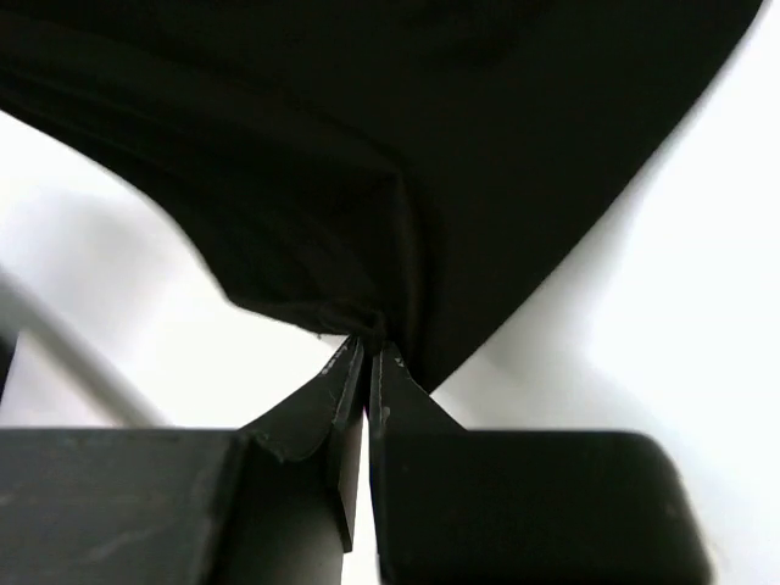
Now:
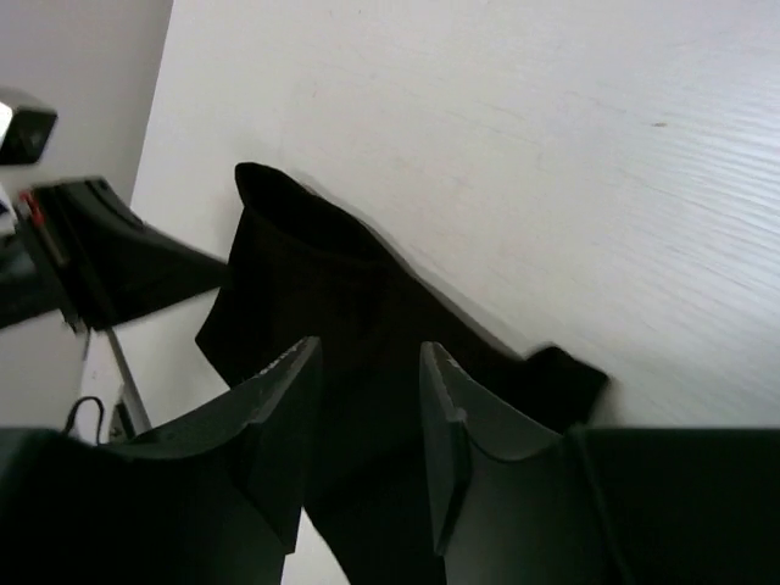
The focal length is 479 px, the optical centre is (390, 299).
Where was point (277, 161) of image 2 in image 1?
out of view
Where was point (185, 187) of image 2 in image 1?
out of view
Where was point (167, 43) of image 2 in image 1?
out of view
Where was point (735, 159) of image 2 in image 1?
out of view
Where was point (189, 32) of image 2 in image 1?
out of view
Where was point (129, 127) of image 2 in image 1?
out of view
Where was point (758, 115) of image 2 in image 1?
out of view
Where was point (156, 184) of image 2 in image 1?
out of view
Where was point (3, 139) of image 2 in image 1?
out of view
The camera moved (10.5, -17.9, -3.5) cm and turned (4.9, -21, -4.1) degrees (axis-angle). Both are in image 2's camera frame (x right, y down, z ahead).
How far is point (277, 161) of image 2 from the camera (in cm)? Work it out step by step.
Same point in image 1: out of view, so can't triangulate
Depth by eye ≈ 39.8 cm
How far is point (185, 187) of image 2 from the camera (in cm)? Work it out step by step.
Same point in image 1: out of view, so can't triangulate
Depth by eye ≈ 54.6 cm
